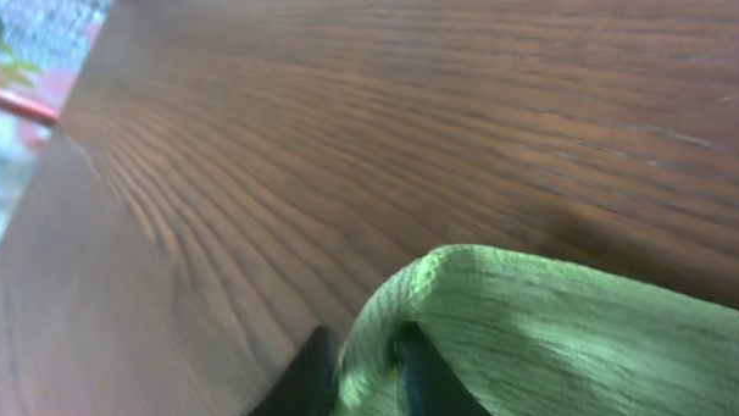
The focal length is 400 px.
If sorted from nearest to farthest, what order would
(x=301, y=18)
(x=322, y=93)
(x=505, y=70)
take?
(x=505, y=70)
(x=322, y=93)
(x=301, y=18)

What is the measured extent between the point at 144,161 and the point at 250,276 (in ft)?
0.622

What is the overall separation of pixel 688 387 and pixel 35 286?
52.0 cm

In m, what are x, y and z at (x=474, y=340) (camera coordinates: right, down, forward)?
(0.028, 0.036, 0.107)

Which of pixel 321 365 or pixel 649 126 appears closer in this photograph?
pixel 321 365

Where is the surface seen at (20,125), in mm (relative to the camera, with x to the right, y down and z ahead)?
(-671, -159, 736)

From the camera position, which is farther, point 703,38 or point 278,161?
point 278,161

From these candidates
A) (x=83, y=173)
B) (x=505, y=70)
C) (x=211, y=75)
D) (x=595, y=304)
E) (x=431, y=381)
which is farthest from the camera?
(x=83, y=173)

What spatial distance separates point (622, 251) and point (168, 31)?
1.375 feet

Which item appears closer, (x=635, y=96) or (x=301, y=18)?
(x=635, y=96)

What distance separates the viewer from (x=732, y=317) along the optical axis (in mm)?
84

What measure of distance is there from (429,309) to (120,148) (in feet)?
1.203

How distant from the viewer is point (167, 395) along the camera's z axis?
0.675 ft

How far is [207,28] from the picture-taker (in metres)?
0.320

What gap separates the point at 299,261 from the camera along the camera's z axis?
17.6cm

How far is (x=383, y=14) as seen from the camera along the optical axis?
19.2 centimetres

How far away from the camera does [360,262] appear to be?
6.14 inches

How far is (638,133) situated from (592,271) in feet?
0.140

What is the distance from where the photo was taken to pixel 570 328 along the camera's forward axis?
9.7 cm

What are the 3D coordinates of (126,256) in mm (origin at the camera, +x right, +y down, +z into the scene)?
(-180, 36, 287)

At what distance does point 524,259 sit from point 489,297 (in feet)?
0.045

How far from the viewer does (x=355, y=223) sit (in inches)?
6.44

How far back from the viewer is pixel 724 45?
0.347 feet
